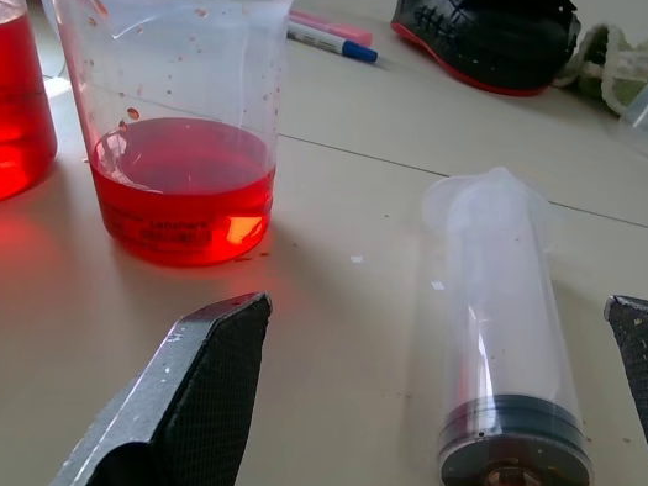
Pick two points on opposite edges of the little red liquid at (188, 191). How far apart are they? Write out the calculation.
Real size ≈ 6.0 cm
Endpoints: (96, 191), (270, 191)
Size in pixels = 270 - 96 = 174 px
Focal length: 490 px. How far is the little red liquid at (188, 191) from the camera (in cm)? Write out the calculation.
Distance from the camera = focal length * real size / size in pixels = 490 * 6.0 / 174 = 16.9 cm
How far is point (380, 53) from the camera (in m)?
0.47
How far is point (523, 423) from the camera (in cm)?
11.6
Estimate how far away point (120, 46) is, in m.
0.14
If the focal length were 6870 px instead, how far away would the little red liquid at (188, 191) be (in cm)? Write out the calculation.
Distance from the camera = focal length * real size / size in pixels = 6870 * 6.0 / 174 = 236.9 cm
